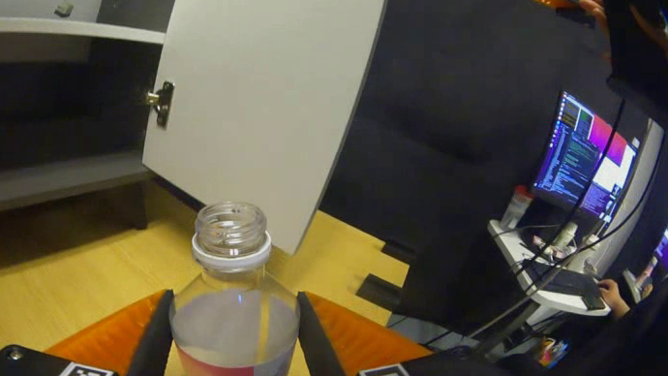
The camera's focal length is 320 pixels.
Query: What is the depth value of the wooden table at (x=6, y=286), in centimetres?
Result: I'd estimate 16.5 cm.
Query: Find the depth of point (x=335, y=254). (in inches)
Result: Roughly 19.0 in.
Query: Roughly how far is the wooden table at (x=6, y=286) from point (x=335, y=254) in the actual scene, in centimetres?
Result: My estimate is 45.1 cm.
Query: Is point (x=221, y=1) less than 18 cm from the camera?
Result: no
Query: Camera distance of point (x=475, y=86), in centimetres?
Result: Depth: 85.9 cm.
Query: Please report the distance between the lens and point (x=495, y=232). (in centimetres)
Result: Its depth is about 82.1 cm.
